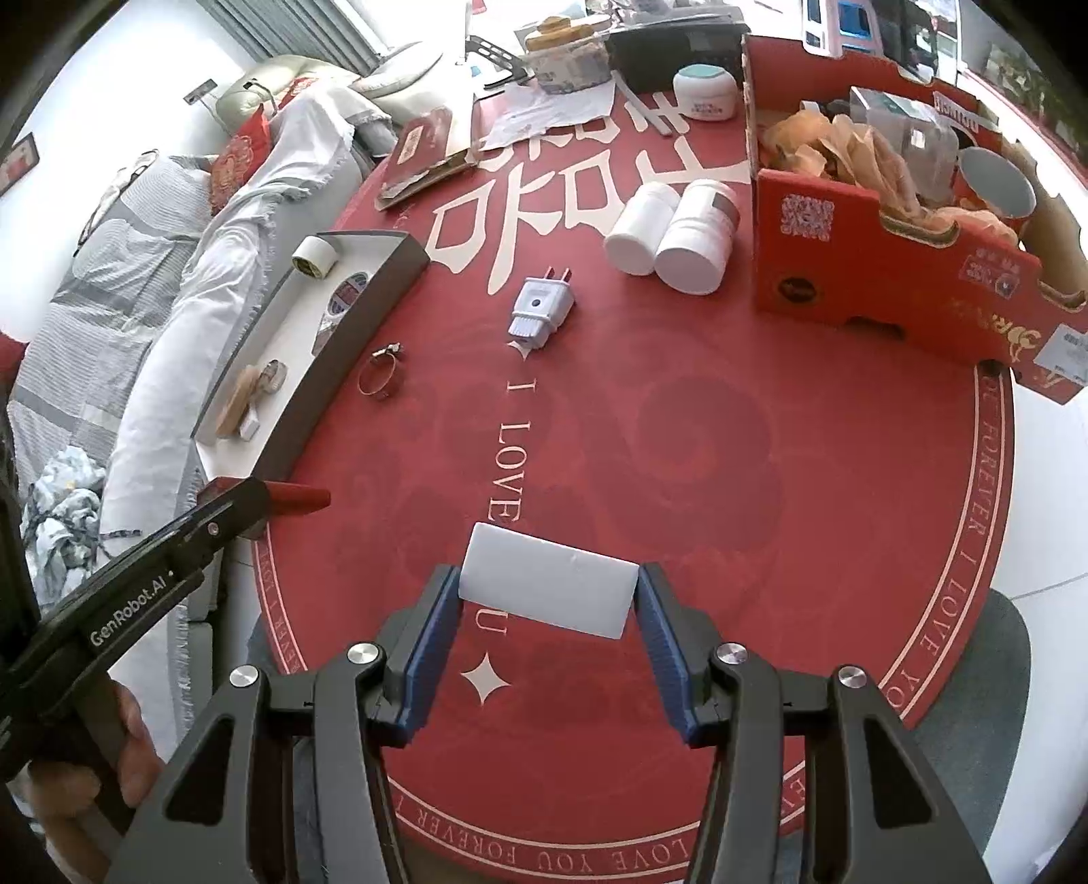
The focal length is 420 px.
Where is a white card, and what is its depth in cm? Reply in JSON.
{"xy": [534, 578], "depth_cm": 11.4}
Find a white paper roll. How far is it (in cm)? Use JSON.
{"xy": [315, 256], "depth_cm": 35.7}
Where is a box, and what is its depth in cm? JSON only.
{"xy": [814, 234], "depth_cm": 13.3}
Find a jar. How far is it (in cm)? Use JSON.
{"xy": [697, 243], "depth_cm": 18.4}
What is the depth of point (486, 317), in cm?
26.9
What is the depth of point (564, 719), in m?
0.170
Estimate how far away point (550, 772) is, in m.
0.162
